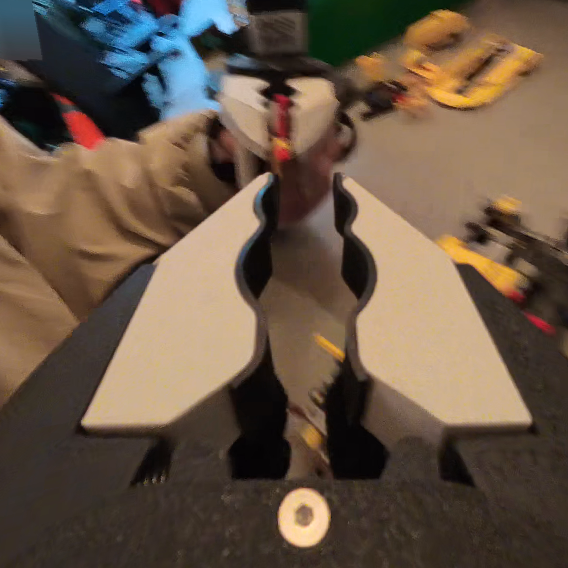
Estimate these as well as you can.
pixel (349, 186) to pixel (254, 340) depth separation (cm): 4
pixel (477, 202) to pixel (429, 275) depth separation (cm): 22
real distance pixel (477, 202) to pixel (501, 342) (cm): 27
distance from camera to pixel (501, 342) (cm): 8
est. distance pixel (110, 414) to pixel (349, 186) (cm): 8
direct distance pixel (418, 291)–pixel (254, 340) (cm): 3
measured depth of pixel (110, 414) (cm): 7
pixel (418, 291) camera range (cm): 9
